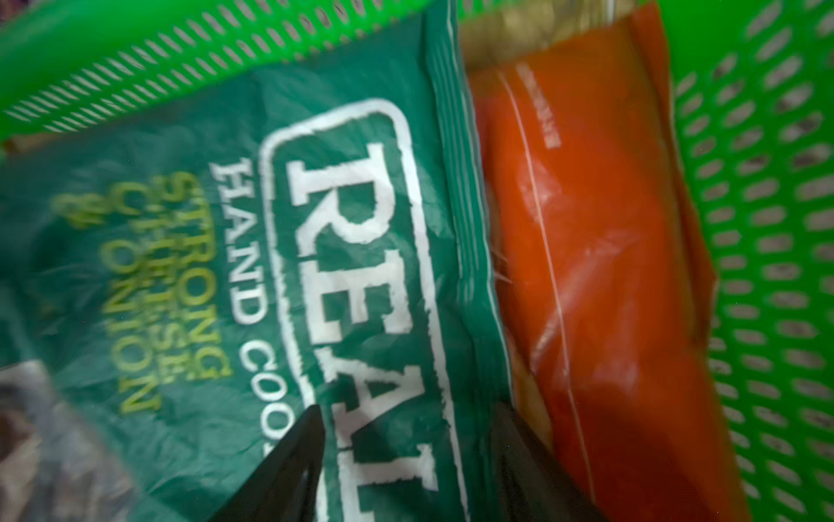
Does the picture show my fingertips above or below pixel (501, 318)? below
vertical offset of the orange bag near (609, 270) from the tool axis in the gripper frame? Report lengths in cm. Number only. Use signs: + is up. 4.6
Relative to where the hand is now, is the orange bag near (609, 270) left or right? right
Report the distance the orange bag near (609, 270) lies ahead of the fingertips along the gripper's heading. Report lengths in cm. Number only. 1.3
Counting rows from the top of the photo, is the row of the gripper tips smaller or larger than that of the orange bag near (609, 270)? larger
